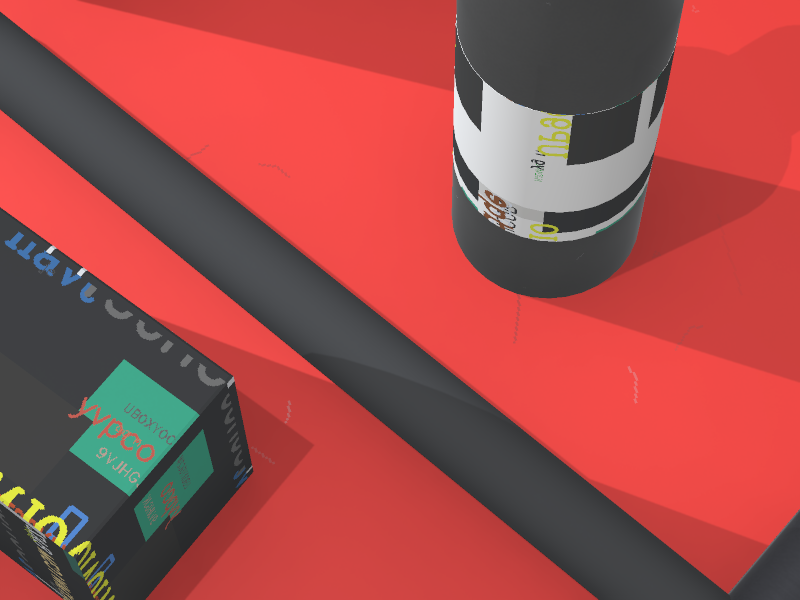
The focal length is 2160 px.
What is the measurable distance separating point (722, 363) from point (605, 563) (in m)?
0.086

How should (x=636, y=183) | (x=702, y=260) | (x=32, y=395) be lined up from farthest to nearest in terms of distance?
(x=702, y=260), (x=636, y=183), (x=32, y=395)

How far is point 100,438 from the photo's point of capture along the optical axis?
0.575m

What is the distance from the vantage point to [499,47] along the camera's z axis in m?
0.553

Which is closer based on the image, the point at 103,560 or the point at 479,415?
the point at 103,560

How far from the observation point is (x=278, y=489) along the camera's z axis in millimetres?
649

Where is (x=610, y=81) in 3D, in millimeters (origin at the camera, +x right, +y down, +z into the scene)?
(54, -56, 557)

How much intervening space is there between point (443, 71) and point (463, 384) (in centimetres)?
12.2

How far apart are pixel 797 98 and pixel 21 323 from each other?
270mm

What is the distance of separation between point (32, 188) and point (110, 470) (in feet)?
0.499

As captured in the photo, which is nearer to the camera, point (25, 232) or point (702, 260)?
point (25, 232)

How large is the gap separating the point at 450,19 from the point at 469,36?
0.154 metres

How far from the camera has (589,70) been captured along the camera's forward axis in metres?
0.550

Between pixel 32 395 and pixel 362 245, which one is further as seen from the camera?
pixel 362 245

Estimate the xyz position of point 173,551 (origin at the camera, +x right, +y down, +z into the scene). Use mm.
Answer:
(-66, 73, 629)

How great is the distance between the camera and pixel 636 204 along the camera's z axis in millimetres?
645

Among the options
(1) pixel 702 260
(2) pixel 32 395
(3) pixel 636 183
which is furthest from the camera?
(1) pixel 702 260

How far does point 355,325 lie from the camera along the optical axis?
0.643 m

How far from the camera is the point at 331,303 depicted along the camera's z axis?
2.120 ft

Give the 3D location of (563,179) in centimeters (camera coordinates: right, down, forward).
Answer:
(4.6, -3.4, 60.3)

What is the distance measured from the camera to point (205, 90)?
27.85 inches

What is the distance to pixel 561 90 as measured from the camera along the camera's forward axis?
1.834 feet

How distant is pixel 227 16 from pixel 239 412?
17.0 centimetres
